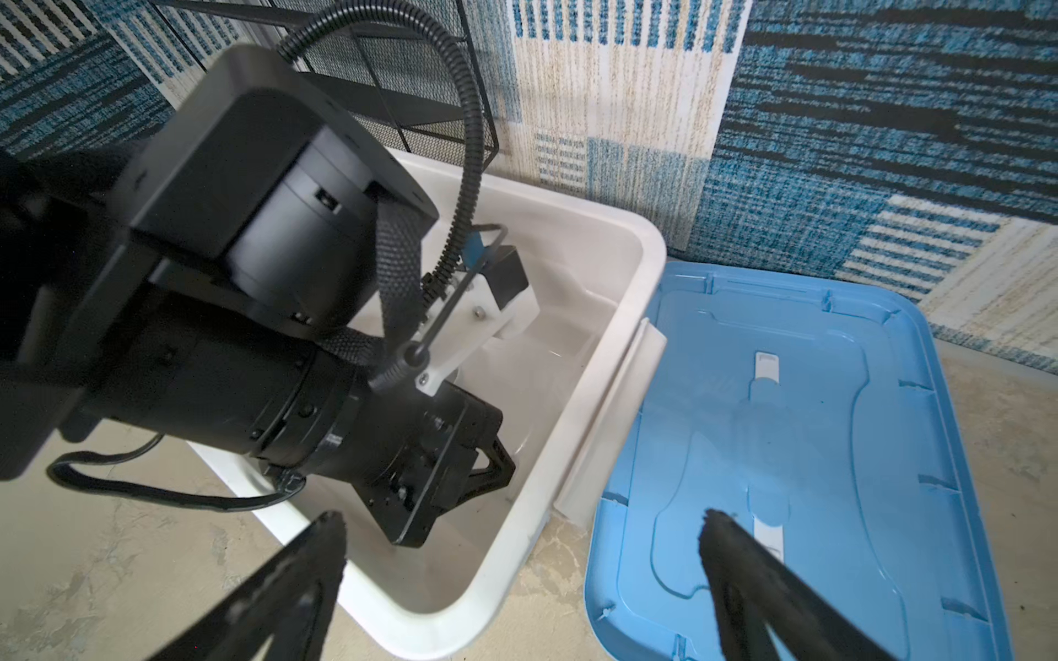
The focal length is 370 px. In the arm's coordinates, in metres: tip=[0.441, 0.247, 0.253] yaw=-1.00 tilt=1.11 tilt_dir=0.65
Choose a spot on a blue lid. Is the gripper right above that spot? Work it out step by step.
Blue lid: pixel (802, 458)
Spot straight below the gripper: (567, 593)
Offset right in the picture ~ 0.194 m
Offset up in the picture ~ 0.081 m
Picture right, in the arm's axes = (cos(yaw), sin(yaw)) = (cos(-1.00), sin(-1.00)) = (0.540, -0.841)
Picture up, in the arm's axes = (-sin(yaw), cos(yaw)) = (0.841, 0.540)
Move = offset right * picture right + offset up * picture up = 0.194 * (0.540, -0.841) + 0.081 * (0.841, 0.540) = (0.173, -0.119) m
New position = tip + move = (0.441, 0.247) + (0.173, -0.119) = (0.614, 0.128) m
Length of the move = sqrt(0.173**2 + (-0.119)**2) = 0.210 m
Lined up (within 0.02 m)? 0.210 >= 0.02, so no
